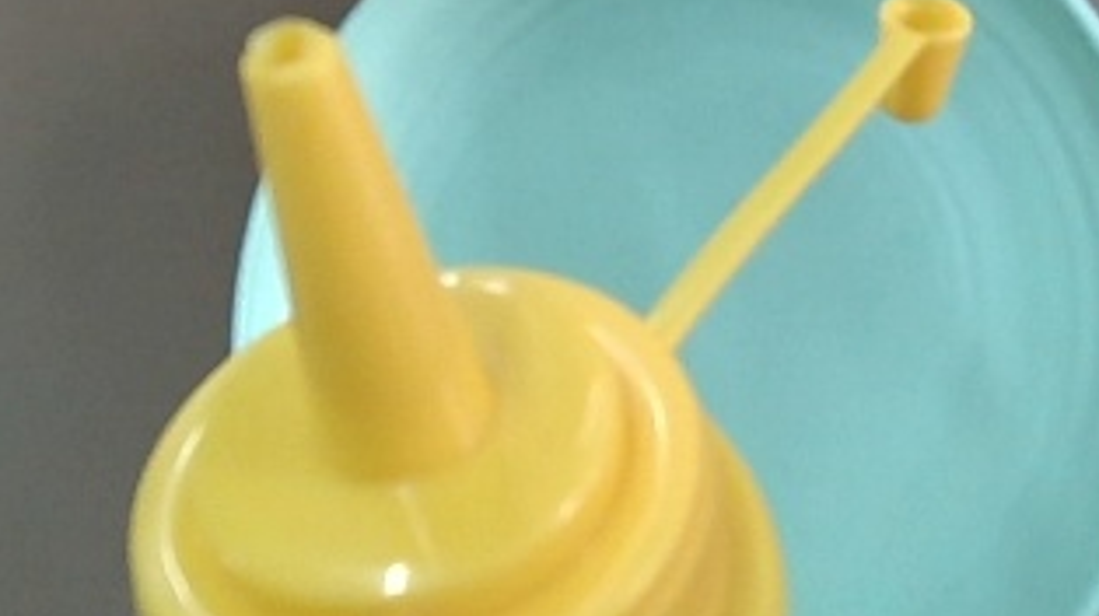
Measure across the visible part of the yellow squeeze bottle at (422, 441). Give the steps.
Real size ≈ 4.5 cm
Endpoints: (202, 387), (770, 527)
Apparent size = sqrt((770 - 202)^2 + (527 - 387)^2) = 585 px
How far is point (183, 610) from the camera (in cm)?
8.9
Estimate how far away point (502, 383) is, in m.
0.097
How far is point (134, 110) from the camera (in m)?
0.360
